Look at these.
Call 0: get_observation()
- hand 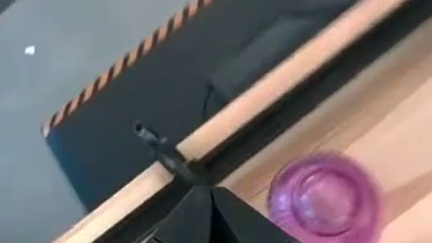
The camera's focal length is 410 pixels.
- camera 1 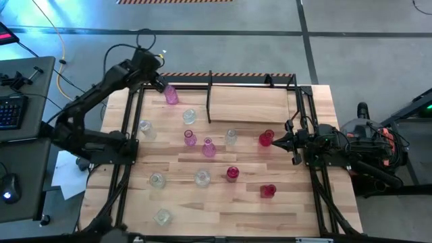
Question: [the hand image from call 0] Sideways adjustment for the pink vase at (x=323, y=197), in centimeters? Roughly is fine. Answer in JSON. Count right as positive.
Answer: {"right_cm": 7}

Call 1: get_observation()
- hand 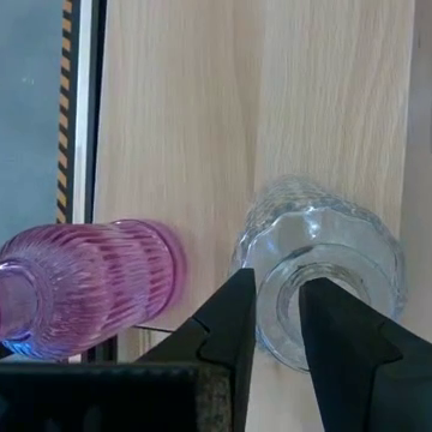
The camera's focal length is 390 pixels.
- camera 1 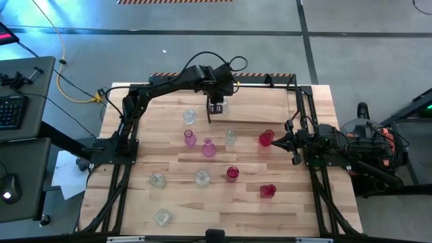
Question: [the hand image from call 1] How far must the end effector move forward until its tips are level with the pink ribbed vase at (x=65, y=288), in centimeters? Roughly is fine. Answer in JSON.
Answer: {"value_cm": 4}

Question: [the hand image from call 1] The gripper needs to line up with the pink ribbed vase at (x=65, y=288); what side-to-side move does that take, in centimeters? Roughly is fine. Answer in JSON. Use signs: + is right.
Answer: {"right_cm": -8}

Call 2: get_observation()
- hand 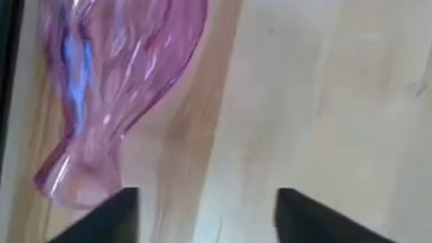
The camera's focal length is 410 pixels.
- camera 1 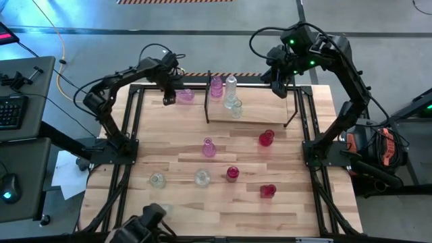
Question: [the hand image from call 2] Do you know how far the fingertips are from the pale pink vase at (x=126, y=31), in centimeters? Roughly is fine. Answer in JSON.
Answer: {"value_cm": 6}

